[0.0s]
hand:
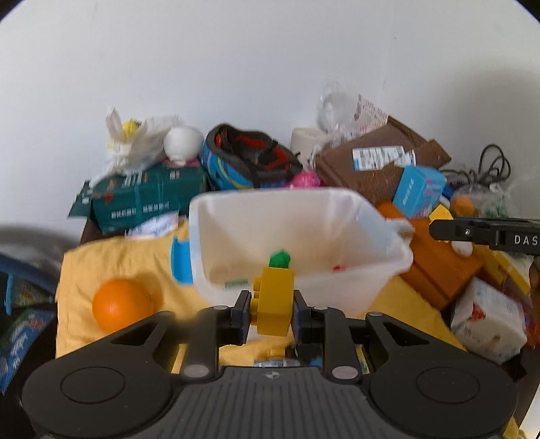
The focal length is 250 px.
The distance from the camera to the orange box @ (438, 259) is 382mm.
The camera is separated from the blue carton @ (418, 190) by 429mm.
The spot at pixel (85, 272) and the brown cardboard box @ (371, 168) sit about 615mm from each other.
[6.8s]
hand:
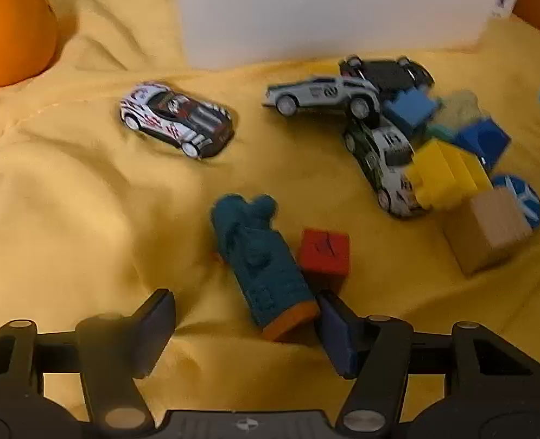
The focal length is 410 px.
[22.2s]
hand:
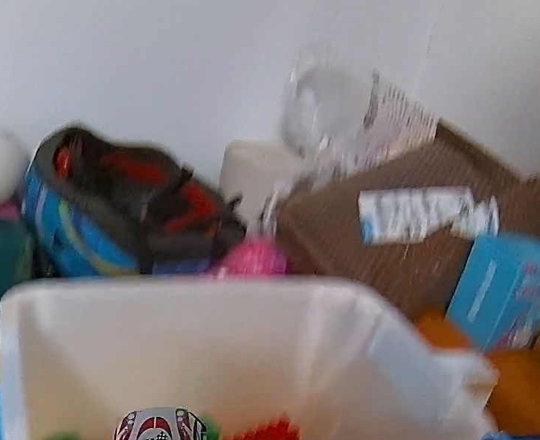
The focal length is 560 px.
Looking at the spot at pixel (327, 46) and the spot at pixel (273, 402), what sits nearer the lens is the spot at pixel (273, 402).
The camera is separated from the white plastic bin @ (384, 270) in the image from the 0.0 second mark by 279mm.
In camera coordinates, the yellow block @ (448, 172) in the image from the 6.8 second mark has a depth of 166mm.
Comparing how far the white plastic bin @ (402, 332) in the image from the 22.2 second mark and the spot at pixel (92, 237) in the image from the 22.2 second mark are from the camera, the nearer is the white plastic bin @ (402, 332) in the image from the 22.2 second mark.
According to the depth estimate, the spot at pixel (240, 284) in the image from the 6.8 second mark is 158mm from the camera.
